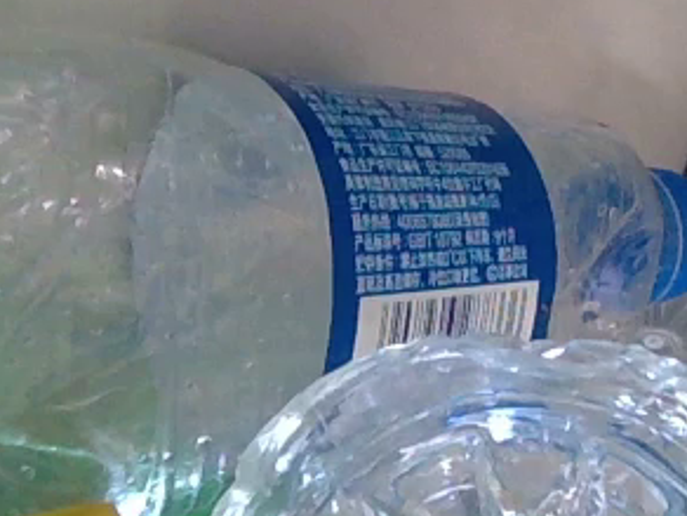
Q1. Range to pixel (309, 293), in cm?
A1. Roughly 11.3 cm.

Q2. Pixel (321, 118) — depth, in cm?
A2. Roughly 11.9 cm.

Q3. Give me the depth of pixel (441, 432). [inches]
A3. Roughly 3.1 in.

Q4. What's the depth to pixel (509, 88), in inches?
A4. Roughly 7.5 in.

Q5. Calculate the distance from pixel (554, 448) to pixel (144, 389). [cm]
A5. Roughly 5.4 cm.

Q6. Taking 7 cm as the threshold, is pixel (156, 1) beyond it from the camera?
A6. Yes.

